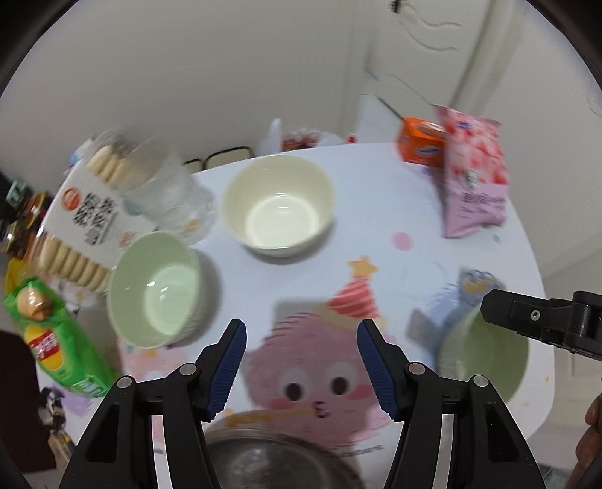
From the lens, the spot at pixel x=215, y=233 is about 11.1 inches away.
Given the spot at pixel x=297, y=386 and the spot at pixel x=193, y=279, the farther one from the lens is the spot at pixel x=193, y=279.
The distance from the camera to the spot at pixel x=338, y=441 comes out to 7.7 inches.
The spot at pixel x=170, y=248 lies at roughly 9.3 inches from the camera.
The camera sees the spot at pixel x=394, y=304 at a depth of 9.6 inches.
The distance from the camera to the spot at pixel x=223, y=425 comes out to 8.0 inches.
